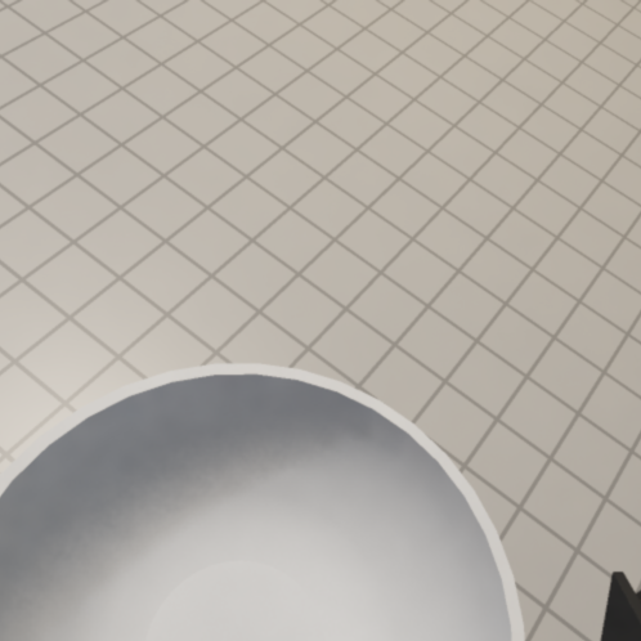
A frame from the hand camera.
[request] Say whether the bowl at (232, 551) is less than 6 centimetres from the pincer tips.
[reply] No
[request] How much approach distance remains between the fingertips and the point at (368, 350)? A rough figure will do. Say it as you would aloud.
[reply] Fifteen centimetres
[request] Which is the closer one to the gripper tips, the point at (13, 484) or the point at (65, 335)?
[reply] The point at (13, 484)
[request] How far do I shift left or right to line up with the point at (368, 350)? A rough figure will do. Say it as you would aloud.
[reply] Right by two centimetres
